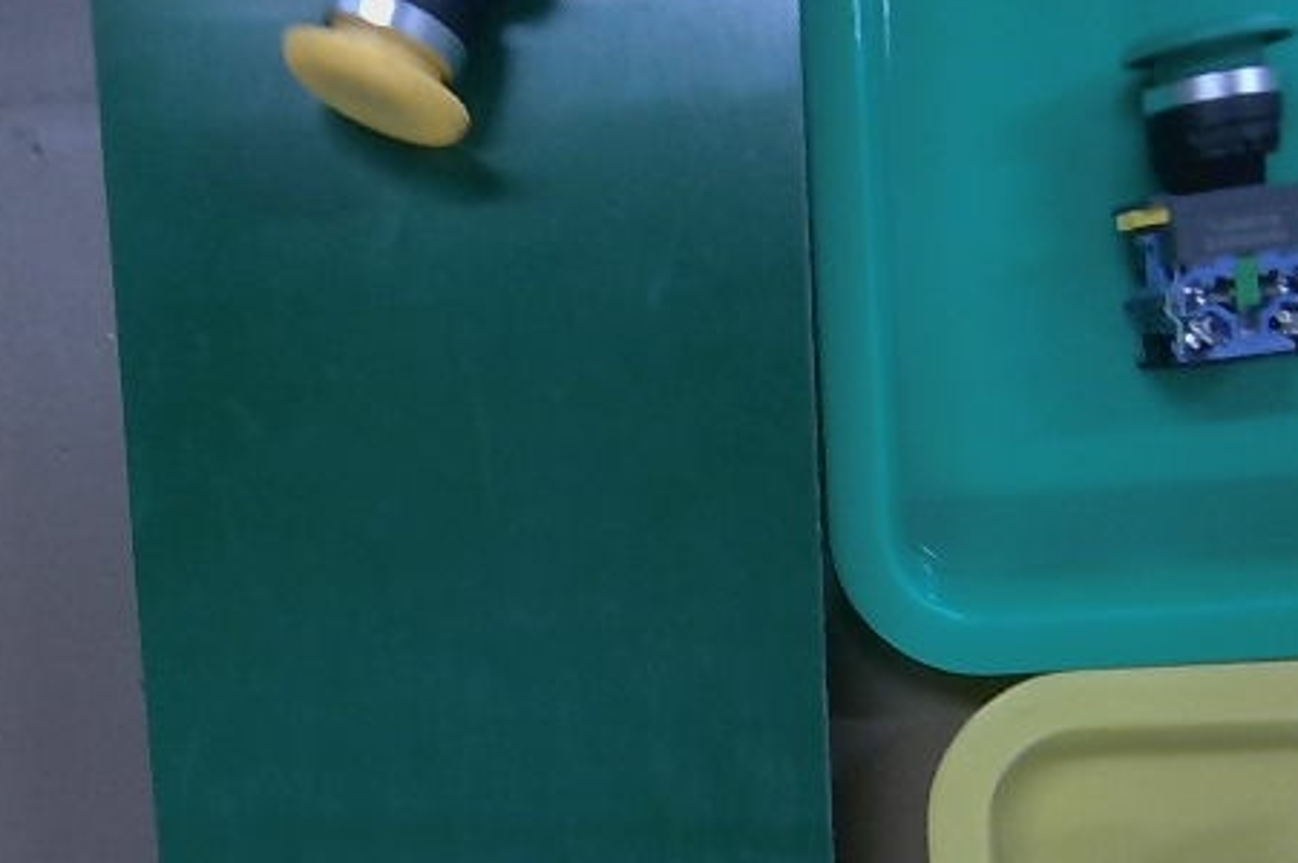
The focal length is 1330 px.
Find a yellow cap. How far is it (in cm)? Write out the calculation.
Location: (378, 76)
Edges: (286, 31), (467, 121)
Size in pixels = sqrt((467 - 286)^2 + (121 - 31)^2) = 202 px
True size: about 3.9 cm
Distance from the camera = focal length * true size / size in pixels = 1330 * 3.9 / 202 = 25.7 cm
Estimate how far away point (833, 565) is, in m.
0.322
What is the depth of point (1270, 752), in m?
0.341
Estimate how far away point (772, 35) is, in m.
0.268
